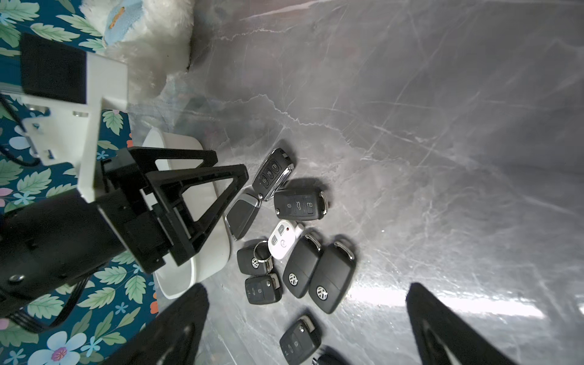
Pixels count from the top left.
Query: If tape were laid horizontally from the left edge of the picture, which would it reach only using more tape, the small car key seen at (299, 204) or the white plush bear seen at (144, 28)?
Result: The small car key
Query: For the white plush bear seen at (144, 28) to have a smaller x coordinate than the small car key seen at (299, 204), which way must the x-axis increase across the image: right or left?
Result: Right
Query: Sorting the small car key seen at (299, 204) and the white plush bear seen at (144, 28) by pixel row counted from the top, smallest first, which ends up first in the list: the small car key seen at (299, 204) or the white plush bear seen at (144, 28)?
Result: The white plush bear
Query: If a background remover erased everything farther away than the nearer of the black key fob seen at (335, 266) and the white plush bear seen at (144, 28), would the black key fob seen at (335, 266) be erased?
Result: No
